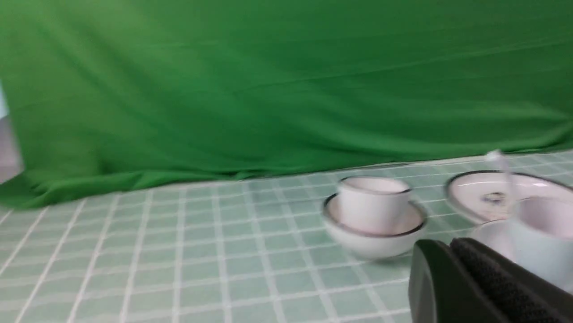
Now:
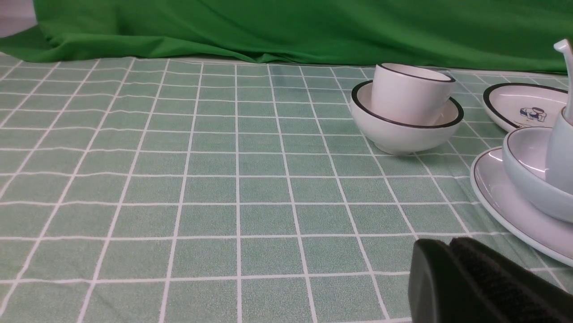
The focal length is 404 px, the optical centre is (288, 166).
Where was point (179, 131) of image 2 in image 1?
[166, 265]
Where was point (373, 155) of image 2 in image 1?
[352, 264]
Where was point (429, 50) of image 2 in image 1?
[389, 150]
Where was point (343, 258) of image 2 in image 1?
out of view
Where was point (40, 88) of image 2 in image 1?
[30, 238]
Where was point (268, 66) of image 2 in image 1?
[245, 183]
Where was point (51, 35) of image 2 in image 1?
[37, 183]
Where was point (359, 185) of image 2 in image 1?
[343, 298]
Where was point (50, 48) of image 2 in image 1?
[37, 196]
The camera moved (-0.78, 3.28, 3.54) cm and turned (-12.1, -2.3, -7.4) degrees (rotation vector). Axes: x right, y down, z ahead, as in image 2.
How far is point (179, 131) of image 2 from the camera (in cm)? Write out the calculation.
Same point in image 1: (166, 265)
Lens distortion: small
Without the rotation = (166, 265) rotated by (12.1, 2.3, 7.4) degrees = (180, 163)
Shift in y = 163 - 131 = 32 px
Pixels from centre = 163 - 166 = -3 px
Depth = (focal length × move down - pixels from centre × move ahead) / shift = (404 × 3.28 - (-3) × 3.54) / 32 = (1325.12 - (-10.62)) / 32 = 1335.74 / 32 = 41.7 cm
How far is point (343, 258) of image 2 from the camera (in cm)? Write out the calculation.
Same point in image 1: out of view, so can't triangulate
Estimated depth ≈ 29.9 cm
